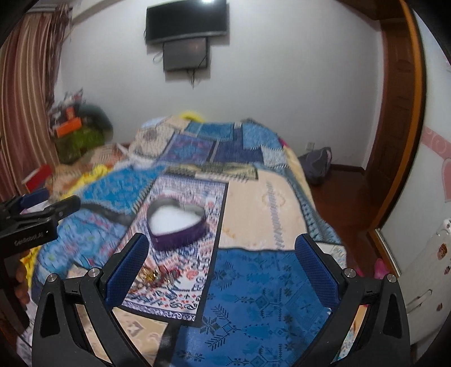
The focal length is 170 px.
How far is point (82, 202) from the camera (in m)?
0.317
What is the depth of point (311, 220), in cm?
31.7
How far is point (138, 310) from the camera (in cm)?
14.6
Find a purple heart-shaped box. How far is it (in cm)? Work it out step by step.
Location: (187, 236)
Endpoints: (147, 226), (206, 218)
Size in pixels = sqrt((206 - 147)**2 + (226 - 218)**2) = 60 px
Real size ~ 9.2 cm
Distance from the camera = focal length * real size / size in pixels = 170 * 9.2 / 60 = 26.1 cm
